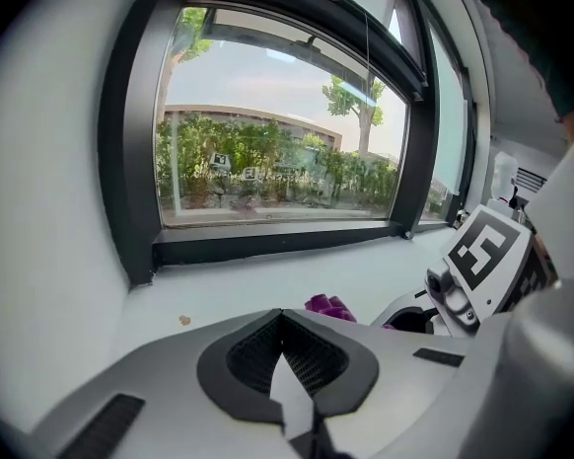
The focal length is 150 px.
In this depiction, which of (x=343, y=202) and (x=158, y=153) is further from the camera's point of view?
(x=343, y=202)

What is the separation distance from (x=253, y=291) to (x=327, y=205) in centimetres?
35.7

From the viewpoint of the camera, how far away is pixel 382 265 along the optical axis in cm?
35.4

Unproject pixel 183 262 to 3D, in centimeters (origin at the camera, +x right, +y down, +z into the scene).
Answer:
(-20.0, 6.2, 25.0)

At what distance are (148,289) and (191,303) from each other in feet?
0.286

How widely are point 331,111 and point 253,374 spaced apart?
541 mm

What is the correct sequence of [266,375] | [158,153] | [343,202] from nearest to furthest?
[266,375]
[158,153]
[343,202]

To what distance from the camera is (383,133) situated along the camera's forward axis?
471 mm

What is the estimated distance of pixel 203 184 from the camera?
308mm

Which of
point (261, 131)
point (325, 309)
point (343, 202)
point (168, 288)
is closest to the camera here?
point (325, 309)

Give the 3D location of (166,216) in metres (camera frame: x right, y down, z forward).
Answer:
(-0.271, -0.032, 0.279)

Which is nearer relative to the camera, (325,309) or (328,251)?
(325,309)

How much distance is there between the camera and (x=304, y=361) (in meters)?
0.071

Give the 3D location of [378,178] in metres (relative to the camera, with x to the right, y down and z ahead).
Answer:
(0.364, -0.207, 0.536)

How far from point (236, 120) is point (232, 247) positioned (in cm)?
28.0

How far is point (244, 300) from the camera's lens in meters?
0.209

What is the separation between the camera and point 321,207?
465 mm

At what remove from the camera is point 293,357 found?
8.1 centimetres

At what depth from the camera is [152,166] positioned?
21.3cm

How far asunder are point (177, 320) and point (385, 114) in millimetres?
827

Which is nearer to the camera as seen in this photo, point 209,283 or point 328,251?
point 209,283

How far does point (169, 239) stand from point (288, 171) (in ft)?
1.049

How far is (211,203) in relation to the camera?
0.330 metres
